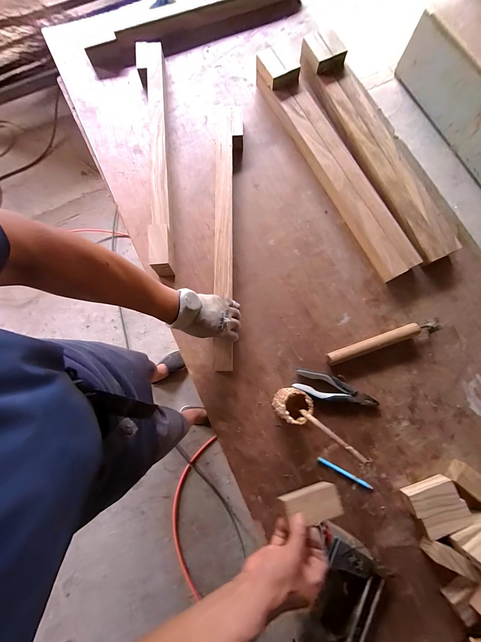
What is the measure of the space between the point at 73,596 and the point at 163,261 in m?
1.71

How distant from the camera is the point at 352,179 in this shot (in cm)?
66.1

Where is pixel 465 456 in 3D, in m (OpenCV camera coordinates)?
(0.523, 0.315, 0.571)

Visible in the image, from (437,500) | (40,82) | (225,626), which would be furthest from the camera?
(40,82)

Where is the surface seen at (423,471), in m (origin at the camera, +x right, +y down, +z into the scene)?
(0.419, 0.345, 0.562)

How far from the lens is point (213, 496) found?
129.0 centimetres

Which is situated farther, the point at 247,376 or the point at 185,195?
the point at 185,195

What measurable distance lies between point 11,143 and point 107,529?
264.6cm

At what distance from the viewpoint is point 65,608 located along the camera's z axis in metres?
1.17

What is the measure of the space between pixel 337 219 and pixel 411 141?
5.599 ft

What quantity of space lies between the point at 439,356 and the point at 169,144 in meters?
0.95

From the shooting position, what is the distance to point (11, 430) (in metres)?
0.19

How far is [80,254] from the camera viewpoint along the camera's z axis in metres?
0.31

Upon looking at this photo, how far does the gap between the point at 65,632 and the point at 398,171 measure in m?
2.26

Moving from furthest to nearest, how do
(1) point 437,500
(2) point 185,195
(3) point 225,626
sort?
(2) point 185,195
(1) point 437,500
(3) point 225,626

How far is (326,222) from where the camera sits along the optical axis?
68.3cm

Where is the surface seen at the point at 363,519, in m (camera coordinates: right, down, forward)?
(0.270, 0.435, 0.539)

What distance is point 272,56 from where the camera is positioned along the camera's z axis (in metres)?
0.71

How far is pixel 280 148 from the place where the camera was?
28.79 inches

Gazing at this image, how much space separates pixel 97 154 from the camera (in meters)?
0.75

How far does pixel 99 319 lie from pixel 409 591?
164.9 centimetres

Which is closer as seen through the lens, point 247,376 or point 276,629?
point 247,376

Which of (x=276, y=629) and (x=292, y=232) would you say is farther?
(x=276, y=629)
